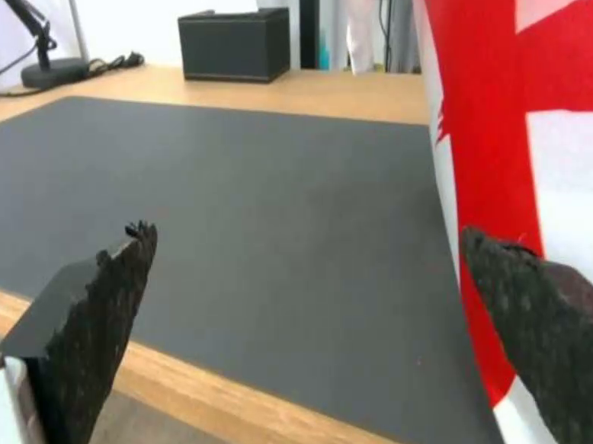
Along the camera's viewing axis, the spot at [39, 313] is 7.6 cm out.
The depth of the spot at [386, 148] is 48.1 cm.
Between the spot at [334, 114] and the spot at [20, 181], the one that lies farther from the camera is the spot at [334, 114].
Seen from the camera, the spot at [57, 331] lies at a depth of 7.2 cm.
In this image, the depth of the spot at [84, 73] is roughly 86.4 cm.
